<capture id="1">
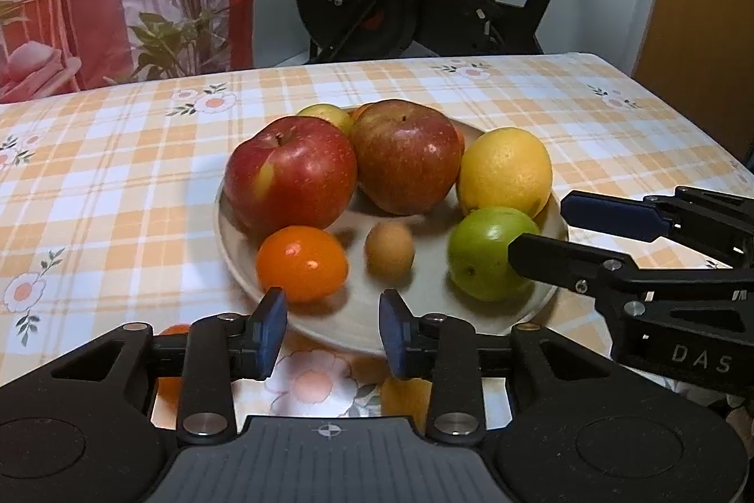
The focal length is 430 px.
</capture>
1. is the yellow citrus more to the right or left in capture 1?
right
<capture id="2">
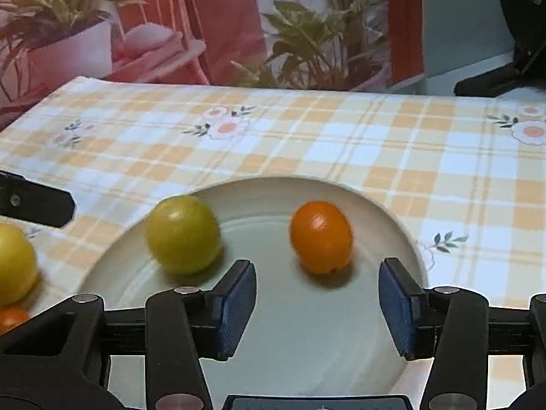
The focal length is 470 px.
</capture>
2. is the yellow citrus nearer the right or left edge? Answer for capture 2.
left
